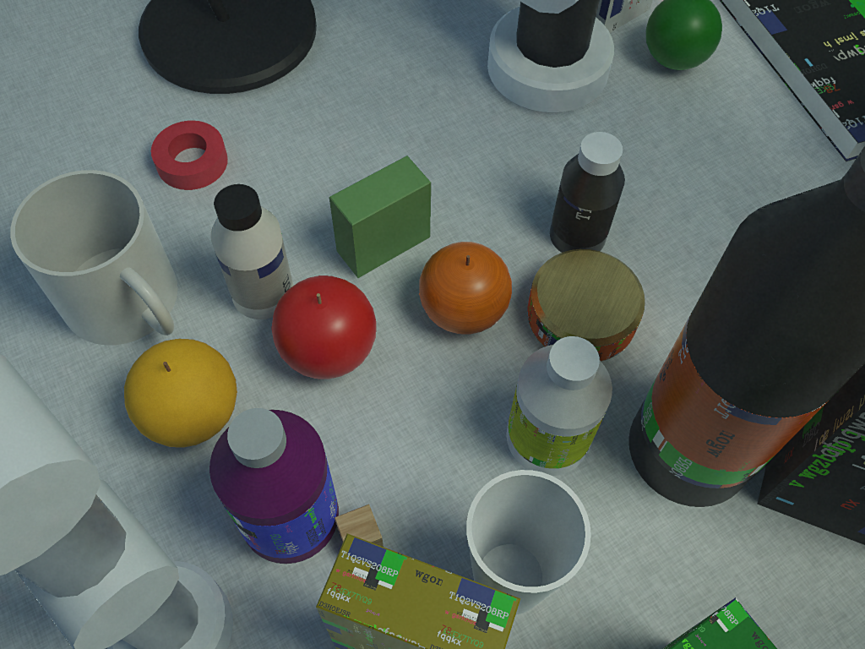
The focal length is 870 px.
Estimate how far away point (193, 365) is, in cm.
57.7
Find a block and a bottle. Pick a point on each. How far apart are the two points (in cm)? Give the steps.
Block: at (359, 525), depth ≈ 56.9 cm
Bottle: at (588, 194), depth ≈ 63.8 cm
Difference in the image plane ≈ 27.8 cm
Depth difference = 63.8 - 56.9 = 6.9 cm
Total distance = √(difference in the image plane² + depth difference²) = √(27.8² + 6.9²) = 28.6 cm
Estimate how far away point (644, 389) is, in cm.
64.8
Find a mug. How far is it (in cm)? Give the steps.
Position in the image: (88, 237)
Edge pixels: (57, 177), (130, 341)
Apparent size = √((130 - 57)² + (341 - 177)²) = 180 px
Real size ≈ 12.9 cm
Distance from the camera = focal length × real size / apparent size = 870 × 12.9 / 180 = 62.4 cm
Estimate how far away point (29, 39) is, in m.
0.82
